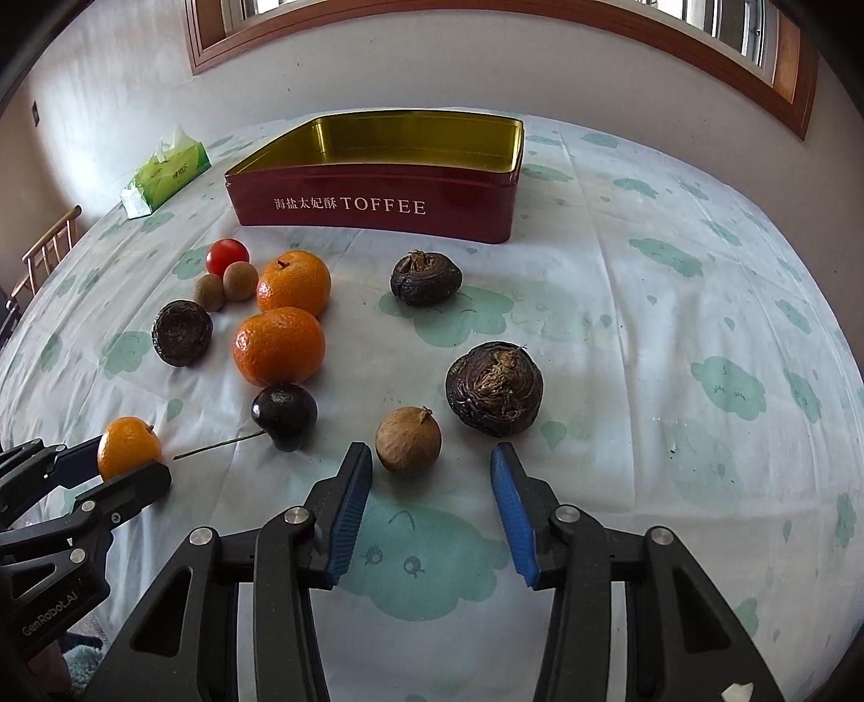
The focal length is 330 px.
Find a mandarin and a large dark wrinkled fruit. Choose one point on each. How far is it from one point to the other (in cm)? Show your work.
Mandarin: pixel (277, 344), depth ≈ 12.3 cm
Large dark wrinkled fruit: pixel (493, 388), depth ≈ 11.9 cm
Offset across the image ≈ 8.6 cm
Depth offset = 12.3 − 11.9 = 0.4 cm
Straight-line distance = √(offset across the image² + depth offset²) = √(8.6² + 0.4²) = 8.6 cm
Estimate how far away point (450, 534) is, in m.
0.112
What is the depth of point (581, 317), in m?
0.170
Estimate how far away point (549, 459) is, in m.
0.126
